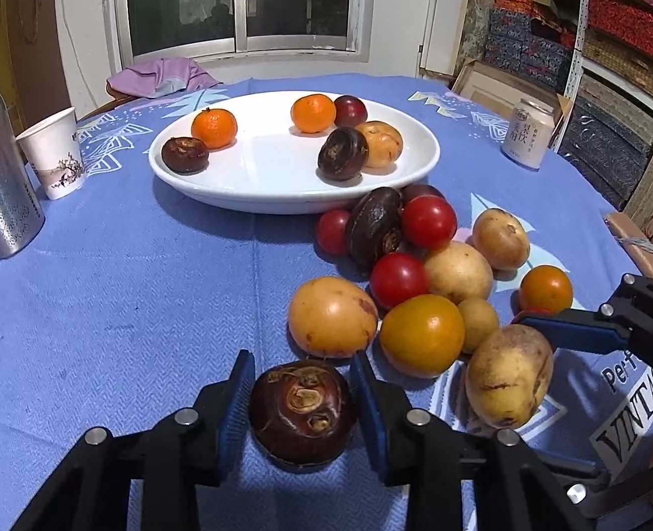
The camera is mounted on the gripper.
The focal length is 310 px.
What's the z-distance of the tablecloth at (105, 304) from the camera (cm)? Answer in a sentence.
In camera coordinates, the tablecloth at (105, 304) has a depth of 14.5 centimeters.
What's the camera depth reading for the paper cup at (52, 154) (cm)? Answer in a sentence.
The distance between the camera and the paper cup at (52, 154) comes out to 19.5 centimeters.
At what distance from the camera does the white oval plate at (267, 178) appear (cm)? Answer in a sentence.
The picture puts the white oval plate at (267, 178) at a depth of 23.7 centimeters.
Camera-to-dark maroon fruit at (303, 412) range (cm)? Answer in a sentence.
The dark maroon fruit at (303, 412) sits 9.3 centimeters from the camera.
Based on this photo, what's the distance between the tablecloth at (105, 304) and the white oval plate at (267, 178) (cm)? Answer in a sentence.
The tablecloth at (105, 304) and the white oval plate at (267, 178) sit about 15.3 centimeters from each other.
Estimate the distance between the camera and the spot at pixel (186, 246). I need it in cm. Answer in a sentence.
The distance from the camera to the spot at pixel (186, 246) is 18.4 centimeters.
